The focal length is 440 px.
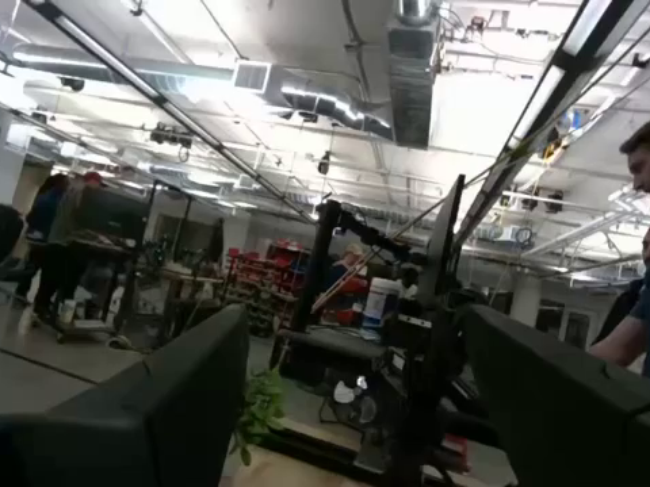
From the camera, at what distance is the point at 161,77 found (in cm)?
395.7

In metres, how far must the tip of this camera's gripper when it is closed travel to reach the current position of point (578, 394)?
0.052

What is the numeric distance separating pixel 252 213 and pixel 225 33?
2.656 metres

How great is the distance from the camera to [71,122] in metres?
5.188

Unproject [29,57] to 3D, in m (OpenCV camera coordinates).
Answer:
(-2.622, -1.651, 3.828)

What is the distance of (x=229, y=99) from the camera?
4176 mm

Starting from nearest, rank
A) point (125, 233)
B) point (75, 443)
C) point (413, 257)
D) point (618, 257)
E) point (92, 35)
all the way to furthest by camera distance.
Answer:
1. point (75, 443)
2. point (413, 257)
3. point (92, 35)
4. point (125, 233)
5. point (618, 257)

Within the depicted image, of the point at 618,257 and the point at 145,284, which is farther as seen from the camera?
the point at 618,257

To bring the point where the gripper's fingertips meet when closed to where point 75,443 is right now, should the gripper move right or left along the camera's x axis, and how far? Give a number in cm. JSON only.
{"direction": "left", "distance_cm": 3.3}

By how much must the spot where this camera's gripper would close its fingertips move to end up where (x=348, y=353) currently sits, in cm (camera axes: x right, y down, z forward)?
(5.5, 27.7, 107.2)

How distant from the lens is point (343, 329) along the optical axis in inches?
58.75

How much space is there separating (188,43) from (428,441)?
3.948 metres

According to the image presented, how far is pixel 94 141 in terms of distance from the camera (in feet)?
17.464

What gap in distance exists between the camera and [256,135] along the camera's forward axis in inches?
218.69

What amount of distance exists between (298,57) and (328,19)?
58.0 cm

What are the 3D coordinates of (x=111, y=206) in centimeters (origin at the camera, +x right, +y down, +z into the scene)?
(-184.9, -32.3, 376.4)

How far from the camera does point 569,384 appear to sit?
6.9 centimetres

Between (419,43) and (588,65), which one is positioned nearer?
(588,65)

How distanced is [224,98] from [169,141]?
164.9 cm

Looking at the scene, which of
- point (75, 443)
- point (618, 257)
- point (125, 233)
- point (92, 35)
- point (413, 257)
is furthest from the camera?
point (618, 257)

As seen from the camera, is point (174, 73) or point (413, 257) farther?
point (174, 73)

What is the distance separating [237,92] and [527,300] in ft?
12.961

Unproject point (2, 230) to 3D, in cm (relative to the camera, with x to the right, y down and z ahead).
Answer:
(-314.1, -12.6, 418.0)

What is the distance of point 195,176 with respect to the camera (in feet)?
18.258

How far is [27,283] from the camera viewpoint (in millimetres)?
3964

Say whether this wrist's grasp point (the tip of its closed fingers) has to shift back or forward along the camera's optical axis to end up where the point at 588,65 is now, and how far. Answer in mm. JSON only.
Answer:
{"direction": "forward", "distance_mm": 1913}

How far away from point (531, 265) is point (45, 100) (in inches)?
232.97
